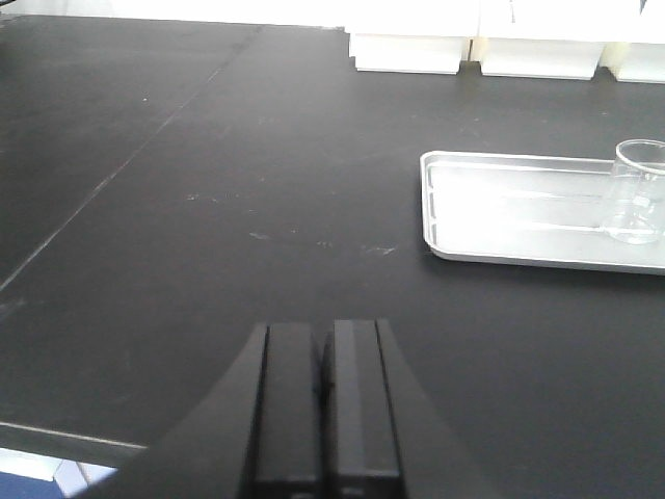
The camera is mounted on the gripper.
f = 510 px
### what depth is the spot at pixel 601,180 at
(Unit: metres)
About 0.422 metres

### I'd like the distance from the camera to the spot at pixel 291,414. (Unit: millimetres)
About 86 millimetres

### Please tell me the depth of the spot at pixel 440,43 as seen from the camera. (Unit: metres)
About 0.610 metres

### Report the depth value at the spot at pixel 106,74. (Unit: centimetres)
About 65.6 centimetres

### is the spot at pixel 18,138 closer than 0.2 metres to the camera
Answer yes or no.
No

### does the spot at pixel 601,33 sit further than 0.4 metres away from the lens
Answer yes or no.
Yes

